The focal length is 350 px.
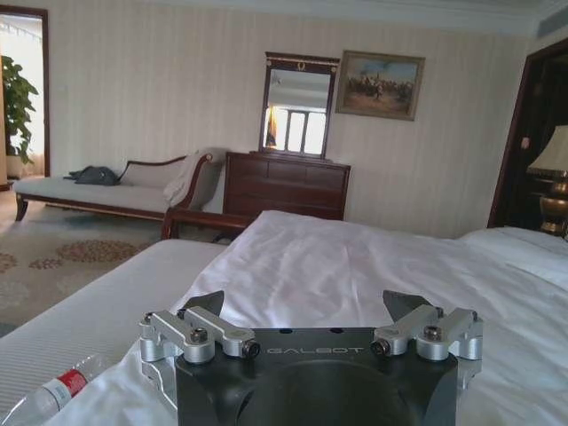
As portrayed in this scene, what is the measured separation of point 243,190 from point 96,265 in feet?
4.62

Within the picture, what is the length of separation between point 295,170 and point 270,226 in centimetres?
181.2

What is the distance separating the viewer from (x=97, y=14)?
3557 mm

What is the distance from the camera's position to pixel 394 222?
3740mm

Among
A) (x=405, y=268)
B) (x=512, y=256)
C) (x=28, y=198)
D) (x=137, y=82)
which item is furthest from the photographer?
(x=137, y=82)

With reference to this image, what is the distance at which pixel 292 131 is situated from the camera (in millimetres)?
3620

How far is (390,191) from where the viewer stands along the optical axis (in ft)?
12.10

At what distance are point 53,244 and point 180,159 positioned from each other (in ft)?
4.76

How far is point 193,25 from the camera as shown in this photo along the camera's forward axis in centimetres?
351.6

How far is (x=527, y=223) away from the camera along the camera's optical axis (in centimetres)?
337.2

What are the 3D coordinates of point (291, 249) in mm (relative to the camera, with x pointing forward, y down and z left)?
(1220, 111, -21)

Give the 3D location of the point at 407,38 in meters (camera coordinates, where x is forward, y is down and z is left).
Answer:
(3.408, -1.757, -1.198)

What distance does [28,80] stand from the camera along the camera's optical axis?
4.54m

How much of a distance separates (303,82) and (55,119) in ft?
8.89

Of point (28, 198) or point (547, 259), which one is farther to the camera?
point (28, 198)

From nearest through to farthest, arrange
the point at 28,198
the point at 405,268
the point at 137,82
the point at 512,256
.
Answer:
the point at 405,268, the point at 512,256, the point at 28,198, the point at 137,82

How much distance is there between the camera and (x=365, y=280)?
985 millimetres

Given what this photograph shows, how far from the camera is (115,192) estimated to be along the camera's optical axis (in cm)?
328.4

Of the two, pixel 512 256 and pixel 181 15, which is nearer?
pixel 512 256

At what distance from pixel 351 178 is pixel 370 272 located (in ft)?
8.92

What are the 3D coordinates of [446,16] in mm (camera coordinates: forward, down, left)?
(3347, -1942, -1555)

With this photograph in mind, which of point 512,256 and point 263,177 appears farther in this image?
point 263,177

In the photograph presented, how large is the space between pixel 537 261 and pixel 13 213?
4.24 meters
